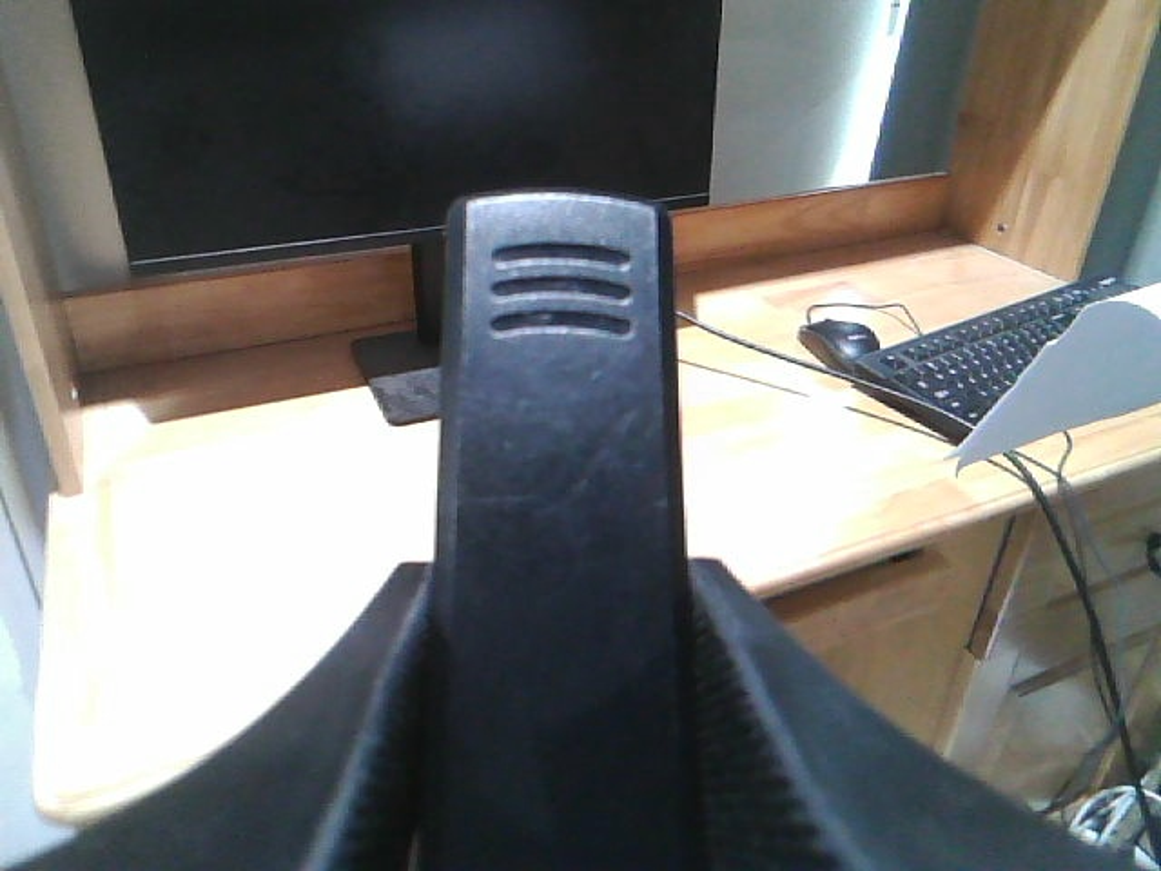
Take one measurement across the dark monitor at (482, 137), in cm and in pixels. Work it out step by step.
Real span ≈ 52.0 cm
Opposite edges: (102, 137), (712, 137)
Apparent span = 712 - 102 = 610 px
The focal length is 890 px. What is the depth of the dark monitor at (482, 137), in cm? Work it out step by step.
Distance = focal length * real span / apparent span = 890 * 52.0 / 610 = 75.9 cm
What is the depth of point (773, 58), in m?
1.663
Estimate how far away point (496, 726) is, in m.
0.100
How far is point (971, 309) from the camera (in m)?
1.054
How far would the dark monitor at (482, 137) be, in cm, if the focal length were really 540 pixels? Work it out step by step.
Distance = focal length * real span / apparent span = 540 * 52.0 / 610 = 46.0 cm
